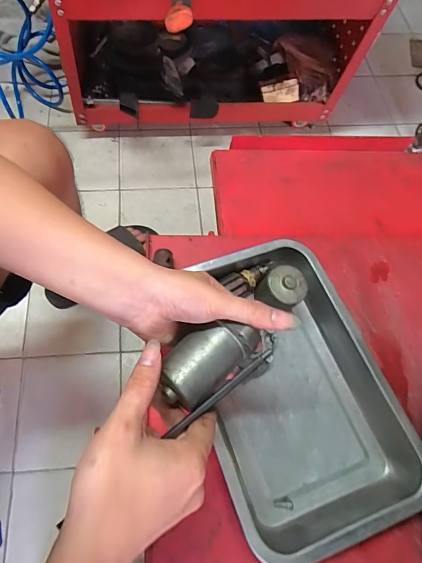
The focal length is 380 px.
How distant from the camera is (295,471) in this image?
1.569ft

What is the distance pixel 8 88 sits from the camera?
980 mm

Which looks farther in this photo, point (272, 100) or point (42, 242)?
point (272, 100)

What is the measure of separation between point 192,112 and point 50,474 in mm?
837

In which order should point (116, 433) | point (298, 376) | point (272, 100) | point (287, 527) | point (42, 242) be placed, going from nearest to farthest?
1. point (116, 433)
2. point (42, 242)
3. point (287, 527)
4. point (298, 376)
5. point (272, 100)

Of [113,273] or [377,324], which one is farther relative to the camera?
[377,324]

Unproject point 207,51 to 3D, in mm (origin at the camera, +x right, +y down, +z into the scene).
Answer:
(-8, -659, 1008)

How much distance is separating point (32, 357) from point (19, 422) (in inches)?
4.59

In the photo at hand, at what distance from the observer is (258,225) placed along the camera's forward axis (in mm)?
580

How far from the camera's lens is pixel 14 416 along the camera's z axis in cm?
74.1

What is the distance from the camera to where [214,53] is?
39.50 inches

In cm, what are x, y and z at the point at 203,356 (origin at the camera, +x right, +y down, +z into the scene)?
(-0.9, 6.0, 34.0)

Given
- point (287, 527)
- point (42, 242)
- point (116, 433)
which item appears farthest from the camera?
point (287, 527)

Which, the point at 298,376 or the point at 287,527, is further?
the point at 298,376

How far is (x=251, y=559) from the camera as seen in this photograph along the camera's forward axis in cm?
45.6

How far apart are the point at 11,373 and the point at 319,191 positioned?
2.220 ft

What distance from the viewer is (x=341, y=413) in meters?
0.509

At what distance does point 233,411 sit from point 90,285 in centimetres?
25.0

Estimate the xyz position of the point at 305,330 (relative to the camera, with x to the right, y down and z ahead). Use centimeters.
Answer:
(11.9, 5.7, 53.3)

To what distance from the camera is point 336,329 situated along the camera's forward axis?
1.732 ft

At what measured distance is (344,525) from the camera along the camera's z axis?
0.438 meters

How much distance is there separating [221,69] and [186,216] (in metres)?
0.446
